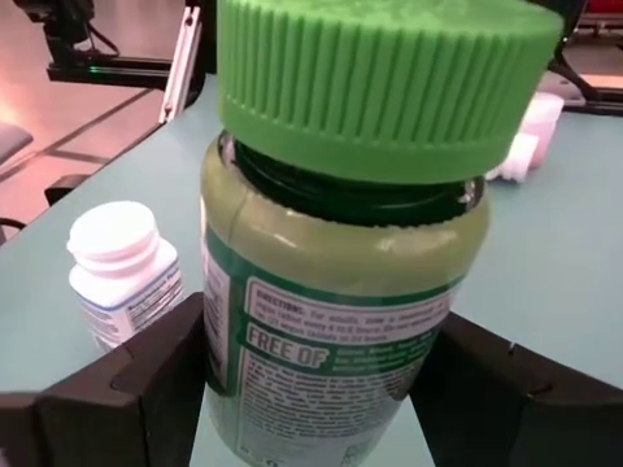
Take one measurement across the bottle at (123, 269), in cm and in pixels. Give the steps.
Actual size ≈ 5.0 cm
Endpoints: (75, 291), (172, 247)
Size in pixels = √((172 − 75)² + (291 − 247)²) = 107 px
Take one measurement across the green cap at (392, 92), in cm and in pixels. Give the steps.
Actual size ≈ 3.8 cm
Endpoints: (221, 92), (532, 92)
Size in pixels = 532 − 221 = 311 px
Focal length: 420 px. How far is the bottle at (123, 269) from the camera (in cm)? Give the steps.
Distance = focal length × actual size / size in pixels = 420 × 5.0 / 107 = 19.6 cm
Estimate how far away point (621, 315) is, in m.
0.25
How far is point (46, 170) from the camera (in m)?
2.00
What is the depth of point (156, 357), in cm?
6.9
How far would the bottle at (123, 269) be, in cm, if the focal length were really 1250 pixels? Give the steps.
Distance = focal length × actual size / size in pixels = 1250 × 5.0 / 107 = 58.4 cm
